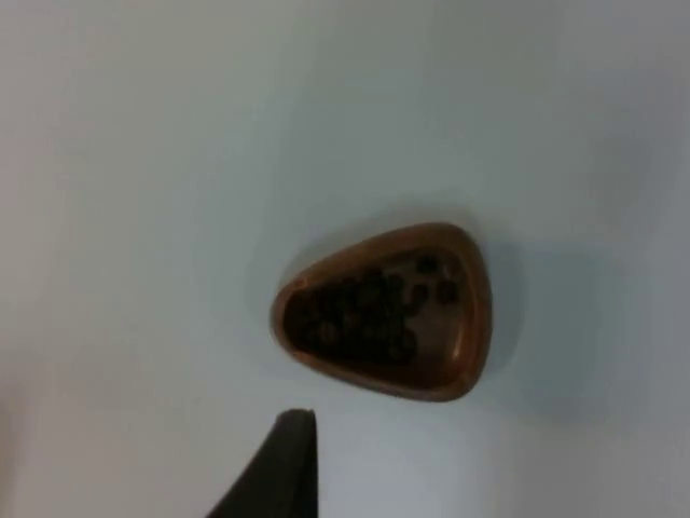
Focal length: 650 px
Looking at the bowl, how wide is it? A rough figure will do. Use a full sentence.
Answer:
The real-world width of the bowl is close to 10 centimeters.
